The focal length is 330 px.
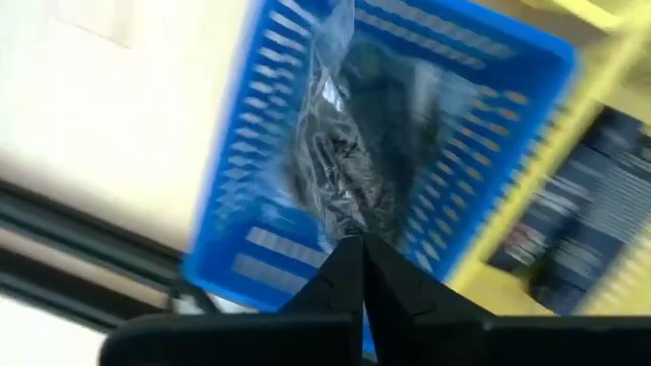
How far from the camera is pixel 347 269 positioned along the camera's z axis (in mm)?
77

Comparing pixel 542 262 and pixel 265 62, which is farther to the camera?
pixel 542 262

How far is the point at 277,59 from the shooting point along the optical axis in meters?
0.14

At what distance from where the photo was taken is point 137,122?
0.647 ft

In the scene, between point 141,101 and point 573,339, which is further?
point 141,101

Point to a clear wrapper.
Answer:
(346, 153)

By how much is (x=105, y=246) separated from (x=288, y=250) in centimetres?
12.5

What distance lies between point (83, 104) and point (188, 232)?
99mm

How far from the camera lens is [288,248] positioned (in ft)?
0.62

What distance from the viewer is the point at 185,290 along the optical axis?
204 millimetres

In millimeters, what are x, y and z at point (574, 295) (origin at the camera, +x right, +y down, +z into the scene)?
(133, 59, 176)

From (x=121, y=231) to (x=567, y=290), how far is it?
0.897 feet

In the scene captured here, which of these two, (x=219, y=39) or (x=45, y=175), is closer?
(x=219, y=39)

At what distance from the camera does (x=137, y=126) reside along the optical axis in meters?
0.20

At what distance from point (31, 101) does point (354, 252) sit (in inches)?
8.97

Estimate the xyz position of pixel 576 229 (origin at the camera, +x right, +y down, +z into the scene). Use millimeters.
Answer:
(132, 23, 173)

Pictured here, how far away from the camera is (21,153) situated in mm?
211

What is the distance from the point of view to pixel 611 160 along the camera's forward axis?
0.525ft
